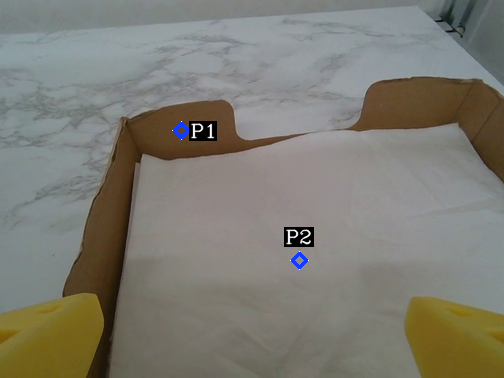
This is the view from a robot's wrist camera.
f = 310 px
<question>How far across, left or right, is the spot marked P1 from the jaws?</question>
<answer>left 1.7 in</answer>
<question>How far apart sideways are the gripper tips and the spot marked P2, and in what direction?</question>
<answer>right 0.8 in</answer>
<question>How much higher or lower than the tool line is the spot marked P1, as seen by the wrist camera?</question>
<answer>up 1.1 in</answer>
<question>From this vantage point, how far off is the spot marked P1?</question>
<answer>about 7.1 in</answer>
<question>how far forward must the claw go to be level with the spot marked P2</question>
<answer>about 1.9 in</answer>
